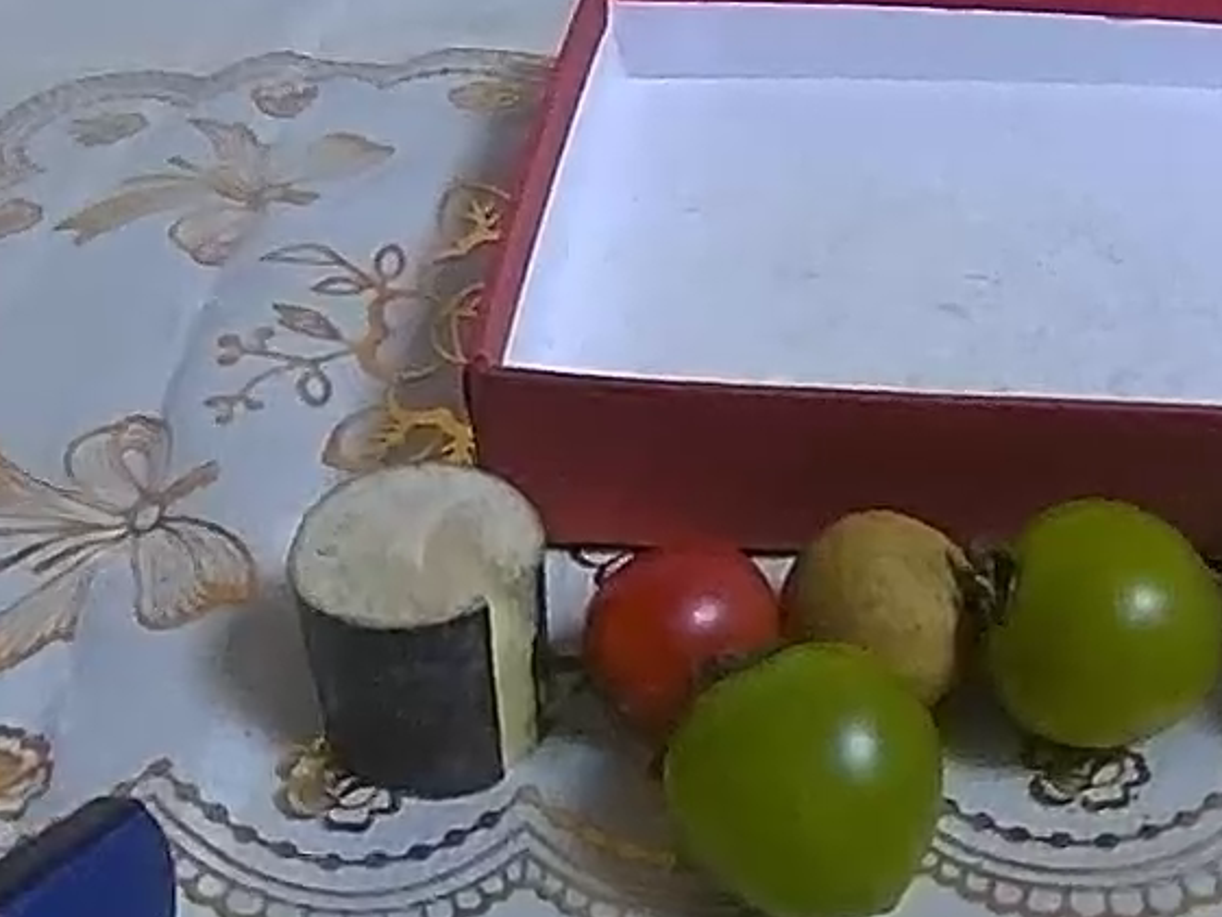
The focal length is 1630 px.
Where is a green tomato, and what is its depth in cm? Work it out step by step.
Position in the image: (798, 774)
Endpoints: (745, 902), (868, 656)
Apparent size = sqrt((868 - 745)^2 + (902 - 656)^2) = 275 px
Actual size: about 3.4 cm
Depth = focal length * actual size / apparent size = 1630 * 3.4 / 275 = 20.2 cm
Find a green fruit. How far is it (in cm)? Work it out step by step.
Position in the image: (1111, 626)
Endpoints: (1073, 749), (1145, 513)
Apparent size = sqrt((1145 - 1073)^2 + (749 - 513)^2) = 247 px
Actual size: about 3.4 cm
Depth = focal length * actual size / apparent size = 1630 * 3.4 / 247 = 22.4 cm
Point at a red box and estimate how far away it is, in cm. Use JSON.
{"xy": [955, 234], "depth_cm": 34.1}
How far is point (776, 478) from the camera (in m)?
0.249
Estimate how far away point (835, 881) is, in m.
0.193
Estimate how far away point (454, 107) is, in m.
0.398
